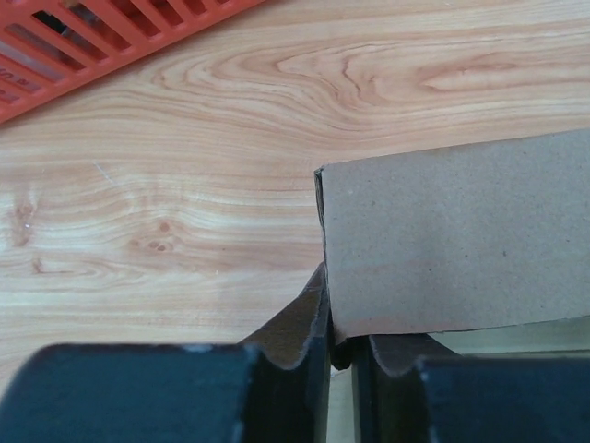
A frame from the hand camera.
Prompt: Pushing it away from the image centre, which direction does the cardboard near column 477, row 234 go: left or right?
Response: right

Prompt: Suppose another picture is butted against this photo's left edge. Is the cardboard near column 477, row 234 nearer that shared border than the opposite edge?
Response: no

